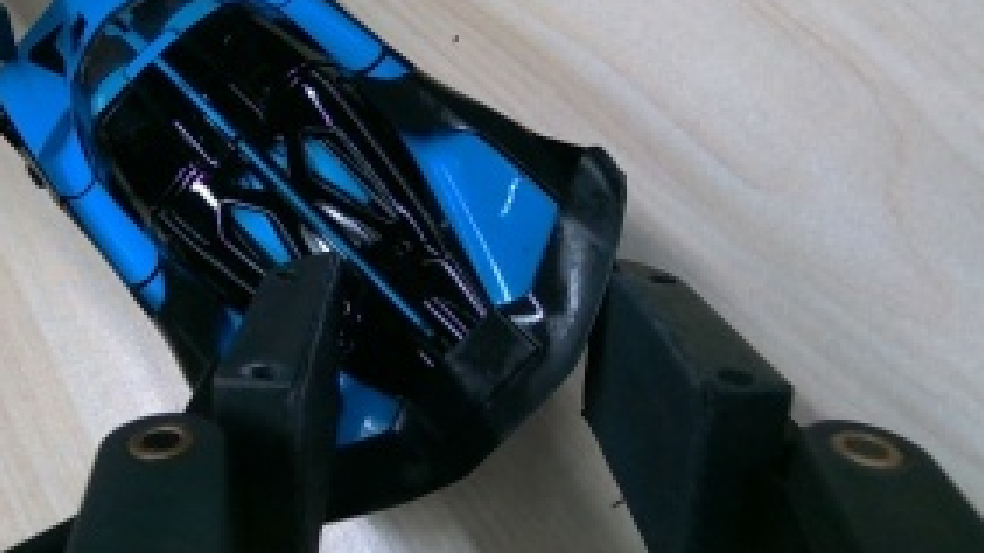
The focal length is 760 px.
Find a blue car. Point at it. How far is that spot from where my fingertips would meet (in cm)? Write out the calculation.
Where the fingertips would meet: at (450, 317), depth ≈ 11.2 cm
Blue car: at (239, 141), depth ≈ 13.0 cm
Forward = object depth - fingertip depth = 13.0 - 11.2 = 1.8 cm
Right of the fingertips ≈ -3.4 cm
Down from the fingertips ≈ -2.9 cm
Total distance = √(forward² + right² + down²) = √(1.8² + (-3.4)² + (-2.9)²) = 4.8 cm
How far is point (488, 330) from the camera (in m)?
0.088
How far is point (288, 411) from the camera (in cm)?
6.9
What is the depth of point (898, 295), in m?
0.117
